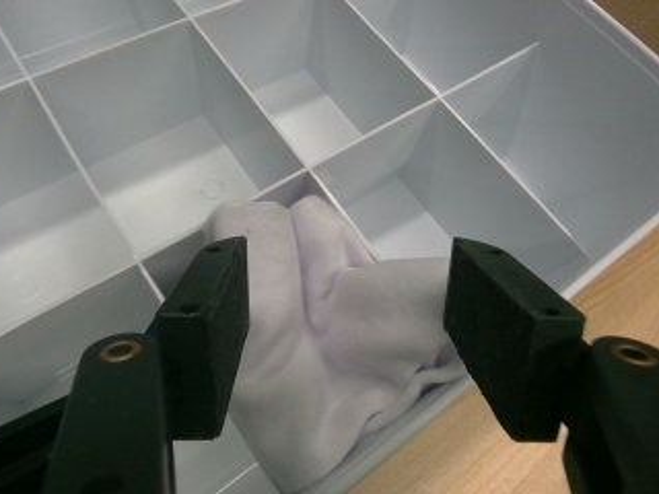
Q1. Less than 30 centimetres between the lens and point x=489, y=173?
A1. Yes

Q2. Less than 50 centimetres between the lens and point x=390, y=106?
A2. Yes

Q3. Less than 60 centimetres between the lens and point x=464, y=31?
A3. Yes

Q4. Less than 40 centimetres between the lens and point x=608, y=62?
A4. Yes

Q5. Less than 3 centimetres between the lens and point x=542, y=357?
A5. No

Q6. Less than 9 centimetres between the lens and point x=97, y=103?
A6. No

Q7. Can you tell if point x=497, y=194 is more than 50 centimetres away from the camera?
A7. No

